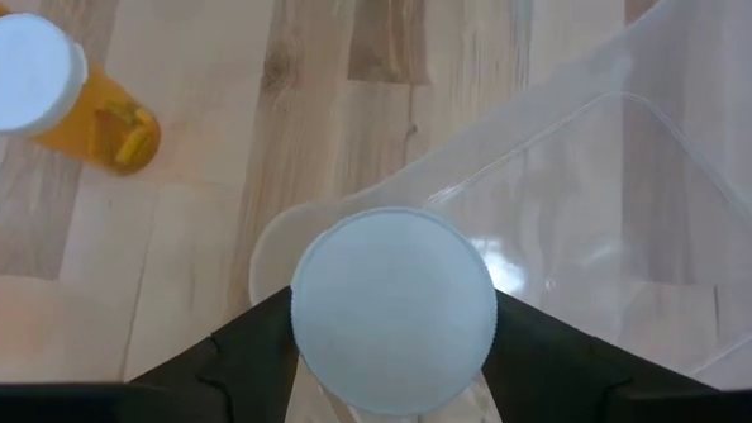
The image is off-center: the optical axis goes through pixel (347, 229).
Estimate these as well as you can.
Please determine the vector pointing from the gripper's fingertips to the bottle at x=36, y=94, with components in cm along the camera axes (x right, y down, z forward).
-12.1, -6.6, 3.5
